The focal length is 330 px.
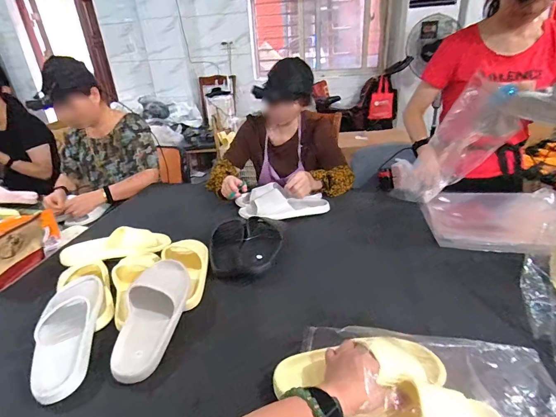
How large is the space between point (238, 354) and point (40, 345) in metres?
0.353

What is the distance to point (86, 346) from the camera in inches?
23.03

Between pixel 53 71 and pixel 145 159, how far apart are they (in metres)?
0.446

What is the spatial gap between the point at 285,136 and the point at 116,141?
0.736 meters

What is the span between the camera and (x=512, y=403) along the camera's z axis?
46.9 centimetres

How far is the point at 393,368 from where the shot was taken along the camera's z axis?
1.597 feet

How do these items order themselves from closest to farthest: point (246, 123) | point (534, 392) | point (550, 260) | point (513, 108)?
1. point (534, 392)
2. point (550, 260)
3. point (513, 108)
4. point (246, 123)

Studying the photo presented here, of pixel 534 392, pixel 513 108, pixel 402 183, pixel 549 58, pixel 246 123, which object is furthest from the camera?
pixel 402 183

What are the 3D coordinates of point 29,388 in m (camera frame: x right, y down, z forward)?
(-0.401, 0.290, 0.526)

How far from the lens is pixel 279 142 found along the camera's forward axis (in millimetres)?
1320

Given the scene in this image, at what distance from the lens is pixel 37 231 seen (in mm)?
886

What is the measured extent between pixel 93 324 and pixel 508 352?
0.734 meters

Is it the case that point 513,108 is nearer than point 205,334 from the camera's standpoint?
No

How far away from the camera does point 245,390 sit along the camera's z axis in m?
0.511

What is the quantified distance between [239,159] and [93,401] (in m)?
1.027

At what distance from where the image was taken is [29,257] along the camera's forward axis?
0.903 meters

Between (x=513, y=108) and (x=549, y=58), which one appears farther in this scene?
(x=549, y=58)

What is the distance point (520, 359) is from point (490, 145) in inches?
25.73

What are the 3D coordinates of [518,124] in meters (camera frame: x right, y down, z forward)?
(0.651, -0.228, 0.880)

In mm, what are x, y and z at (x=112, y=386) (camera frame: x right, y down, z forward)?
(-275, 296, 541)

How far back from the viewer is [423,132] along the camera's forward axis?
1165mm

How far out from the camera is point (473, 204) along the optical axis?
3.295 ft

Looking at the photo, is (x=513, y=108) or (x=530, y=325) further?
(x=513, y=108)
